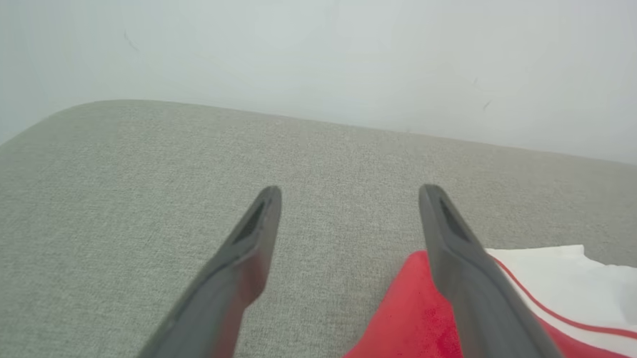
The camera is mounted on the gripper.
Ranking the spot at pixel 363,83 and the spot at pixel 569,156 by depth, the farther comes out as the spot at pixel 363,83.
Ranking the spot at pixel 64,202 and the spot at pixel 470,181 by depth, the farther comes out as the spot at pixel 470,181.
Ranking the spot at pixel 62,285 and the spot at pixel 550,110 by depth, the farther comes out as the spot at pixel 550,110.
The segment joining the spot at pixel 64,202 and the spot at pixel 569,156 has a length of fifty-three centimetres.
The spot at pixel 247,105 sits sixty-one centimetres from the camera.
